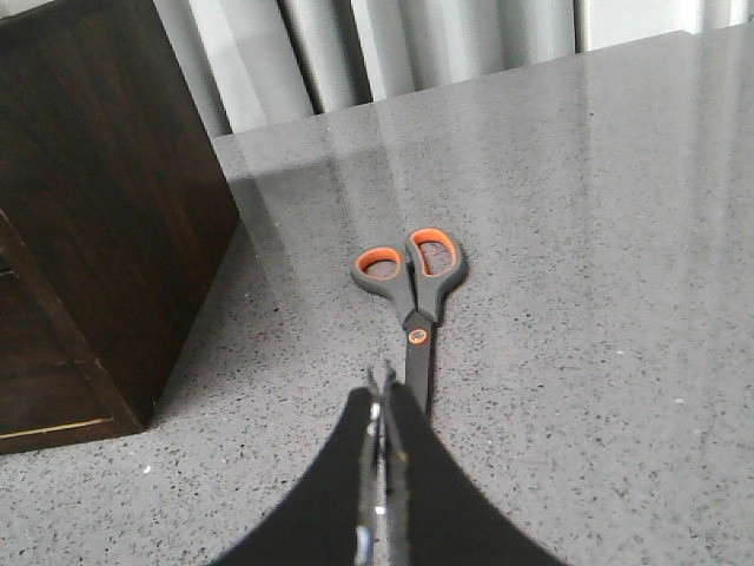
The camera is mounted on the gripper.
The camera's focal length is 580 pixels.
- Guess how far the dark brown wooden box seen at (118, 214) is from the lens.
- 32.6 cm
